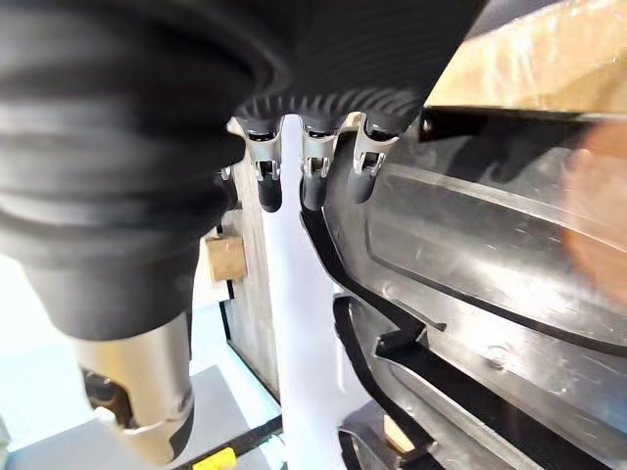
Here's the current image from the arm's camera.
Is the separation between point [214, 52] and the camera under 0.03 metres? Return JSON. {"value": false}
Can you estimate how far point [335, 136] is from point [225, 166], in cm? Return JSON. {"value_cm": 8.3}
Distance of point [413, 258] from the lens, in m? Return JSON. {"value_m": 0.236}
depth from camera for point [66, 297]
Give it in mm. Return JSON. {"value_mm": 55}
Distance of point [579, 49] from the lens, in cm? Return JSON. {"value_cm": 12.1}
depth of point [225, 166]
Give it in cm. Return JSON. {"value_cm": 6.2}
